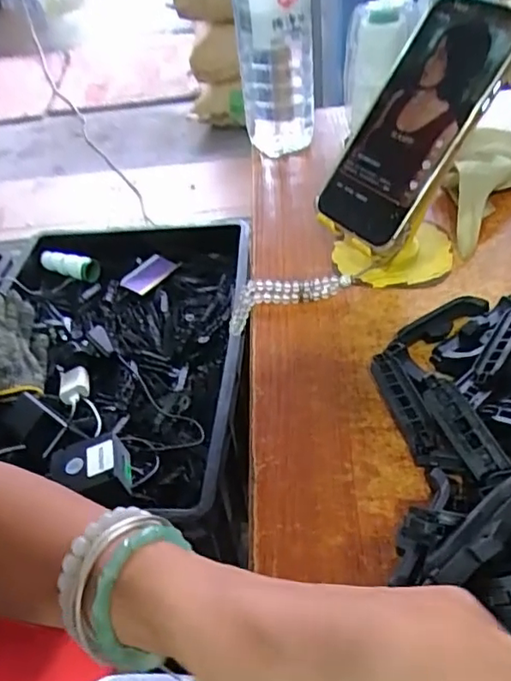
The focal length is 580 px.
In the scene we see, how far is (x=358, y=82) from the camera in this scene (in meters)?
0.578

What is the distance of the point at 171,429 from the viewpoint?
787mm

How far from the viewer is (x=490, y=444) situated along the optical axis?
292 mm

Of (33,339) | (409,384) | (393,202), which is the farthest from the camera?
(33,339)

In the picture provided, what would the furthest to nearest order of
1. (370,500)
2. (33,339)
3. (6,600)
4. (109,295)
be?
1. (109,295)
2. (33,339)
3. (370,500)
4. (6,600)

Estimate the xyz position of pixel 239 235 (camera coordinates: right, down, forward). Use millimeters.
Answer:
(-28, -183, 1028)

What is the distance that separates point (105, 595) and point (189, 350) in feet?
2.252

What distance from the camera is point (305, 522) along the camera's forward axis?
30.3 cm

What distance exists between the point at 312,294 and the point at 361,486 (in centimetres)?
16.2

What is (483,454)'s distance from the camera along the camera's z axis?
29.3cm

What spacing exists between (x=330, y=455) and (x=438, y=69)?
26.9cm

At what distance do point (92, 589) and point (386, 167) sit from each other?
325 mm

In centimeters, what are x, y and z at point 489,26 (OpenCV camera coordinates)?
(15.1, -20.2, 38.0)

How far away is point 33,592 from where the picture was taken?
0.269 metres

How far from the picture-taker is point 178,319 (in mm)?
950

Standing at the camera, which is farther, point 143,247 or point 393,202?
point 143,247

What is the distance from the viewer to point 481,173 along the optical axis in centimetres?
47.0

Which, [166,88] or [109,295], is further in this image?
[166,88]

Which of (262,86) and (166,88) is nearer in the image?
(262,86)

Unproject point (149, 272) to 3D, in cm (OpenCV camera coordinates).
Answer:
(-18.7, -11.9, 103.3)

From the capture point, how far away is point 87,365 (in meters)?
0.878

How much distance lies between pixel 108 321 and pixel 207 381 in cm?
25.2

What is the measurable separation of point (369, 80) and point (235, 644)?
548 millimetres
